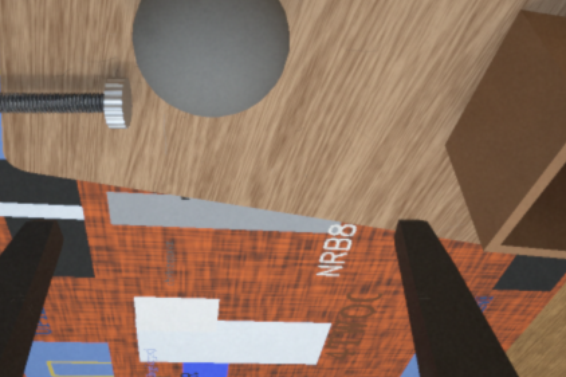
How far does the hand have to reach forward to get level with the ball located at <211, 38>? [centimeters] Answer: 6.4 cm.
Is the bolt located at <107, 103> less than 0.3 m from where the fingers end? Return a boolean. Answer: True
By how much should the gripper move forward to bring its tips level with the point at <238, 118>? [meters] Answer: 0.121 m.
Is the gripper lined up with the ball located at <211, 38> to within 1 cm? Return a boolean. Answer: False
